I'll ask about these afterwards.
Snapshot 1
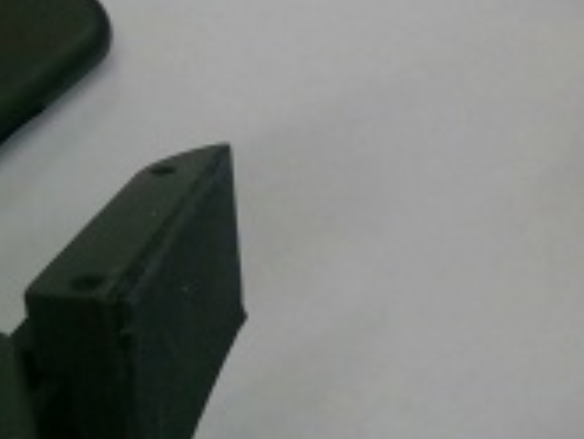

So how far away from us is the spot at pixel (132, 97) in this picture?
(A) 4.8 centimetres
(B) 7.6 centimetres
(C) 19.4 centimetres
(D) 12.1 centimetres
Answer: C
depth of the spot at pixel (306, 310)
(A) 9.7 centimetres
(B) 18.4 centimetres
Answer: B
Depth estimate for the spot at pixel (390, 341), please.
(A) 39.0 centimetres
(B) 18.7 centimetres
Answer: B
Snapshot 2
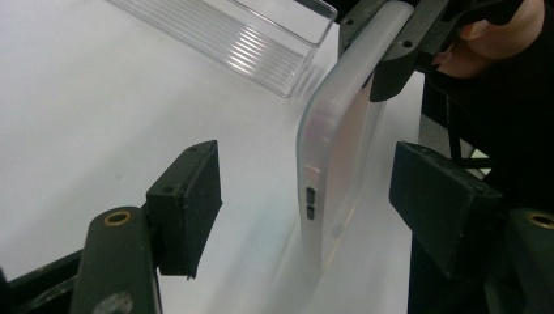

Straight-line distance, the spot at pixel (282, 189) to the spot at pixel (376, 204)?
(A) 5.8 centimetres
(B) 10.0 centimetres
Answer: B
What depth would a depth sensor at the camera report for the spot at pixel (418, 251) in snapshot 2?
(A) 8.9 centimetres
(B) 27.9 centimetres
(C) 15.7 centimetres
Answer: B
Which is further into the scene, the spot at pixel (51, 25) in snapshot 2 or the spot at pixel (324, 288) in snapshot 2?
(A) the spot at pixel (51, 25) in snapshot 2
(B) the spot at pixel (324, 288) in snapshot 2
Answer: A
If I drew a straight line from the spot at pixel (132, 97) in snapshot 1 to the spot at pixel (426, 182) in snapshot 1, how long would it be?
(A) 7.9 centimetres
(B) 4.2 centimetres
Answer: A
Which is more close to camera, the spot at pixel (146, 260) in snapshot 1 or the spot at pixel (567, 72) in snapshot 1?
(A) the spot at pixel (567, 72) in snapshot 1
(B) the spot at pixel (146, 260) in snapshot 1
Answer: B
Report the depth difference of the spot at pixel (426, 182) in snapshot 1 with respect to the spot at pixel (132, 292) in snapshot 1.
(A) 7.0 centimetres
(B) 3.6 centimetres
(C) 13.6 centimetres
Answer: C
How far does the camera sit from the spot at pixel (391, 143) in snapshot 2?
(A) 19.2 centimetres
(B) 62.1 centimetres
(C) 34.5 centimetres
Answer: C
